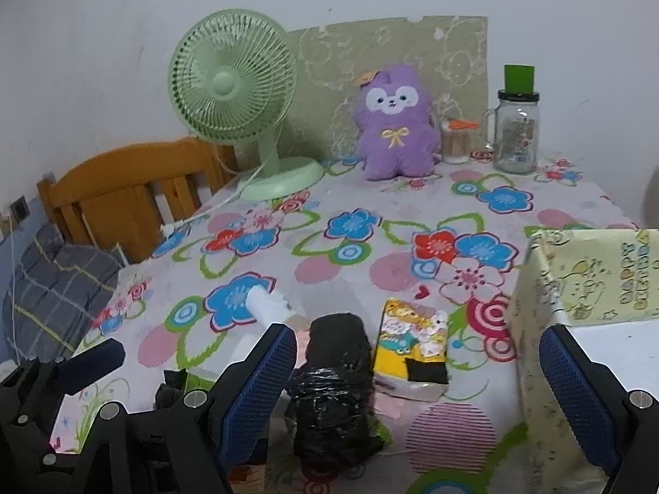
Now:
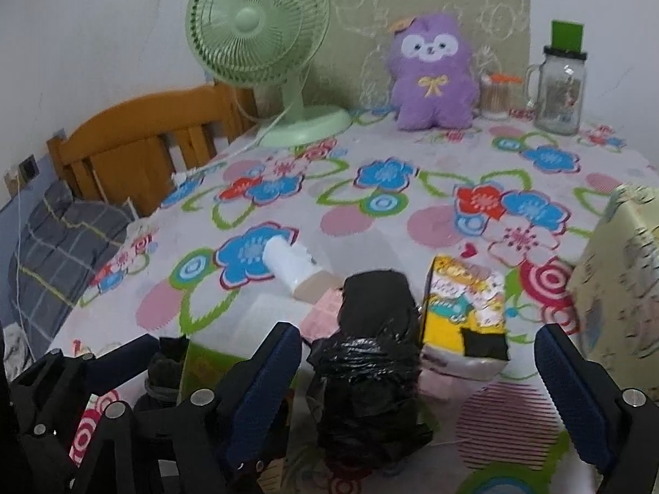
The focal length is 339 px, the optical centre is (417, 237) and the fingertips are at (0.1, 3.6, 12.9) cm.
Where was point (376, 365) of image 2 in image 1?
[335, 389]
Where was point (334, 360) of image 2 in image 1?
[302, 385]
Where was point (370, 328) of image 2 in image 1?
[330, 360]
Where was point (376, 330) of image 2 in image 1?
[334, 361]
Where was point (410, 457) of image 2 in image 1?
[368, 463]
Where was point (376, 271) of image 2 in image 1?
[337, 315]
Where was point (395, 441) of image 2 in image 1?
[349, 447]
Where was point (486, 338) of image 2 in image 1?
[428, 366]
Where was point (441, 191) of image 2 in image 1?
[401, 239]
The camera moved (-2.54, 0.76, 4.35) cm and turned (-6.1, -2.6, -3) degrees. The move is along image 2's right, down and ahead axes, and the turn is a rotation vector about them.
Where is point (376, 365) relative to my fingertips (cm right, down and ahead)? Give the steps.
In image 1: (335, 389)
Lens distortion: too large to triangulate
Estimated depth: about 15.0 cm
Right of the camera: about -1.9 cm
Down from the camera: about 6.0 cm
Offset = (right, down, depth) - fingertips = (-1.9, 6.0, 15.0) - (0.1, 3.6, 12.9) = (-2.0, 2.4, 2.1) cm
If I closed now, would that point be between the fingertips? no
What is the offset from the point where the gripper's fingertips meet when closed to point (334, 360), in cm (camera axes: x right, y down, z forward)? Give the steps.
In image 1: (302, 385)
Lens distortion: too large to triangulate
Estimated depth: about 15.0 cm
Right of the camera: about -3.9 cm
Down from the camera: about 5.8 cm
Offset = (right, down, depth) - fingertips = (-3.9, 5.8, 15.0) - (0.1, 3.6, 12.9) = (-4.0, 2.2, 2.1) cm
If I closed now, would that point be between the fingertips? no
